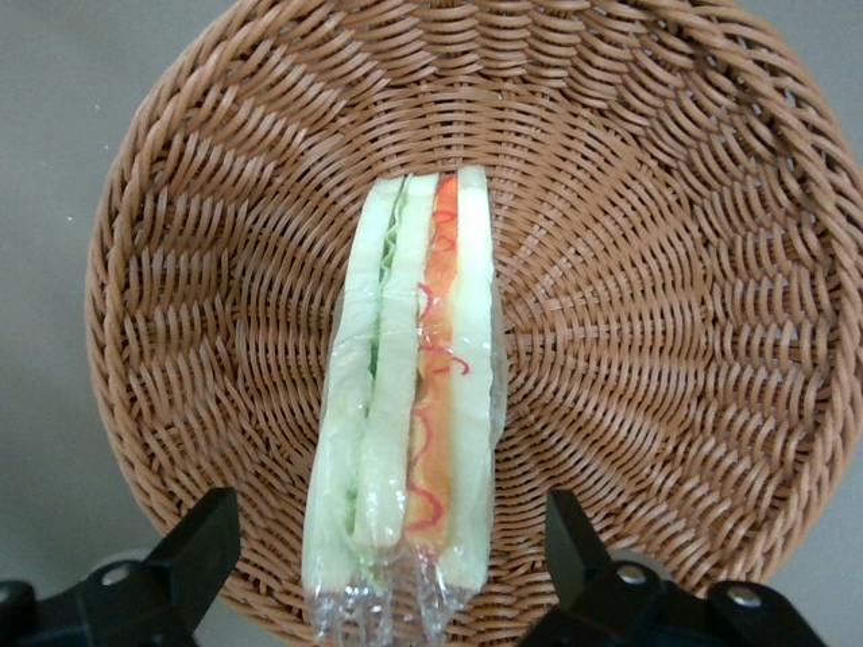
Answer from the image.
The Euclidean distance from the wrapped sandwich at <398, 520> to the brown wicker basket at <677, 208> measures seventeen centimetres.
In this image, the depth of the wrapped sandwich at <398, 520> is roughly thirteen centimetres.
